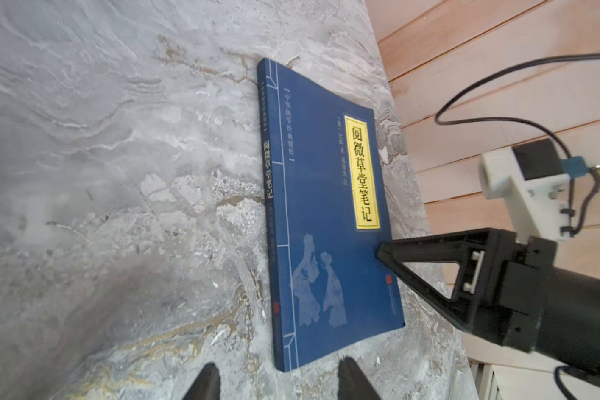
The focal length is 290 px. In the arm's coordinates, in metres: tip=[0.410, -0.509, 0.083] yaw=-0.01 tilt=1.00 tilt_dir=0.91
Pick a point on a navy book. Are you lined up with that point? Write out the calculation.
Navy book: at (333, 289)
Going straight down, the gripper lands at: (195, 347)
Error right in the image ≈ 0.097 m
Error up in the image ≈ 0.025 m
Image right, in the arm's axes = (cos(yaw), sin(yaw)) = (cos(-0.01), sin(-0.01)) = (1.000, -0.010)
Image up, in the arm's axes = (-sin(yaw), cos(yaw)) = (0.010, 1.000)
Move = error right × image right + error up × image up = 0.097 × (1.000, -0.010) + 0.025 × (0.010, 1.000) = (0.097, 0.024) m
Target = tip + move = (0.410, -0.509) + (0.097, 0.024) = (0.507, -0.485) m
Length of the move = √(0.097² + 0.024²) = 0.100 m
Lined up (within 0.02 m)? 0.100 ≥ 0.02, so no
